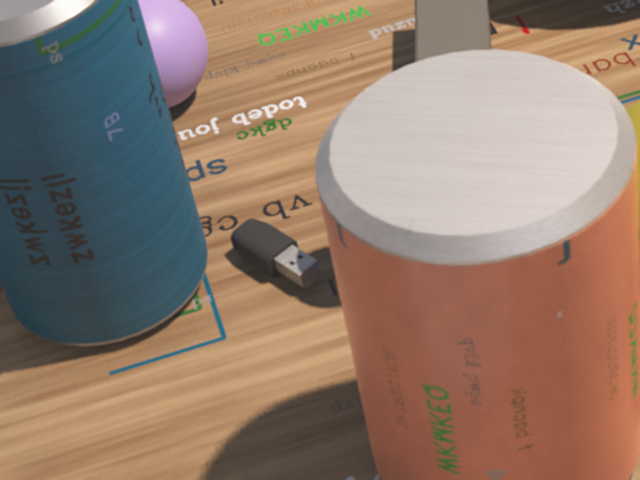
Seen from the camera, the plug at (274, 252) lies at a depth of 48 cm.
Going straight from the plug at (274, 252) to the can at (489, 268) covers 16 cm.
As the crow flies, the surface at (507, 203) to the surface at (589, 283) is 3 cm.
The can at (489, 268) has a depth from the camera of 33 cm.
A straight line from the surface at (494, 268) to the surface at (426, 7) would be 22 cm long.
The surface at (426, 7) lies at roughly 54 cm from the camera.
